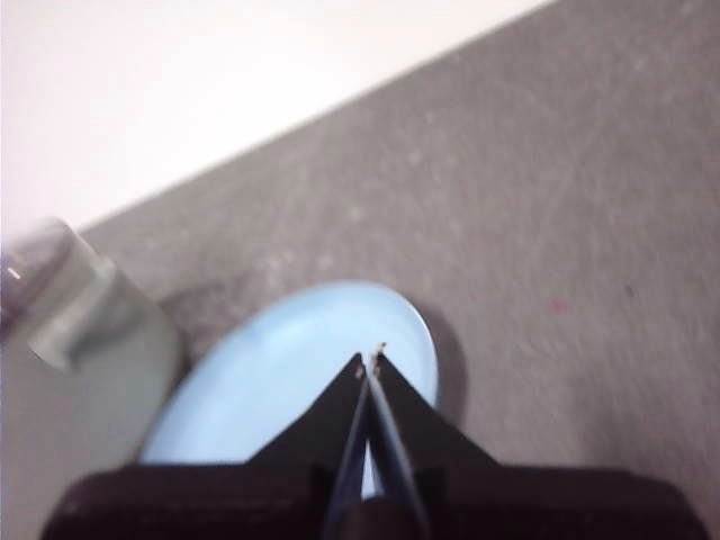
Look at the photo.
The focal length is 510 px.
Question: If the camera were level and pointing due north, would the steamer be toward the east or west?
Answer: west

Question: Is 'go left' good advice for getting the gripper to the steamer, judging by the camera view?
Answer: yes

